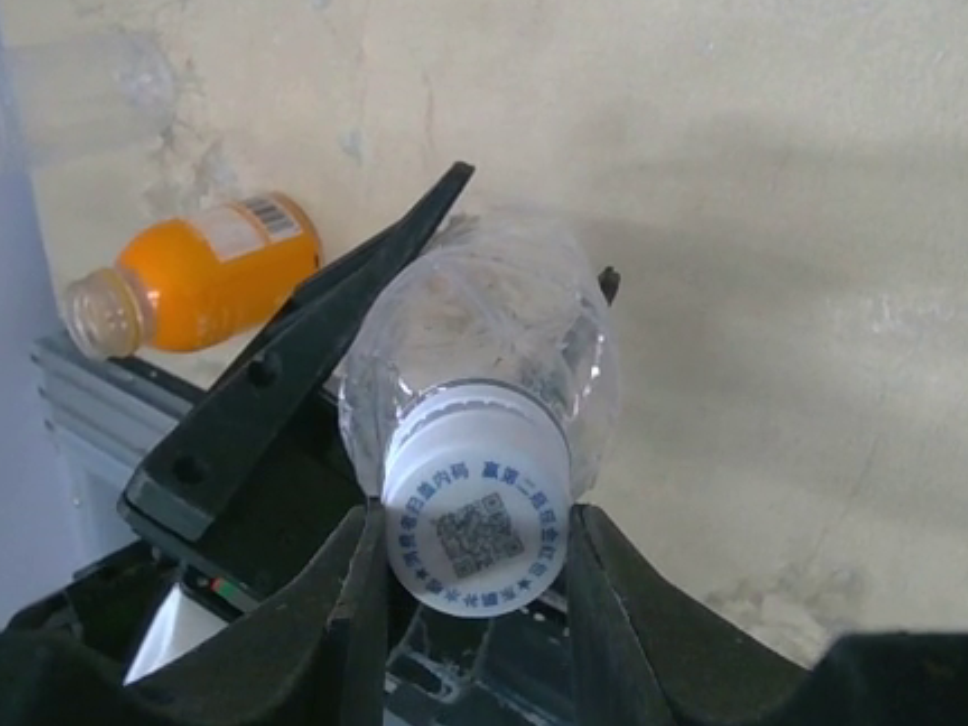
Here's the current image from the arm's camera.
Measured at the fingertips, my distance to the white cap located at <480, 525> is 2mm.
